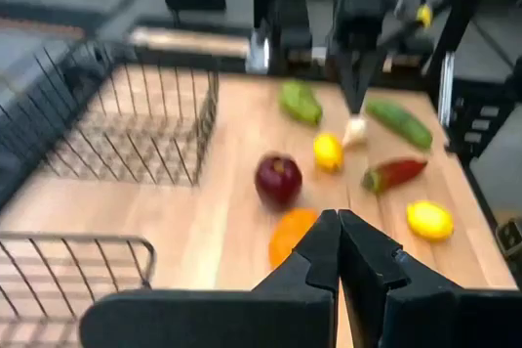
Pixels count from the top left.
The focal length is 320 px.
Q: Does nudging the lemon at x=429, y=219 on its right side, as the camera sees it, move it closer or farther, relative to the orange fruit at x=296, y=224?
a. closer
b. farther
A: a. closer
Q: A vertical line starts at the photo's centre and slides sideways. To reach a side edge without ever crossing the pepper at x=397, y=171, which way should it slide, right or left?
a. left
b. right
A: a. left
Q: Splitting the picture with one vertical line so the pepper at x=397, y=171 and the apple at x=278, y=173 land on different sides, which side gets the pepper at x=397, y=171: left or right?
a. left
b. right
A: b. right
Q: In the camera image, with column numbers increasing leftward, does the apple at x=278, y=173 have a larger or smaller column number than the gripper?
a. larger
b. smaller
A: a. larger
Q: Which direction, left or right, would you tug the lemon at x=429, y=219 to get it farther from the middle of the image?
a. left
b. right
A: b. right
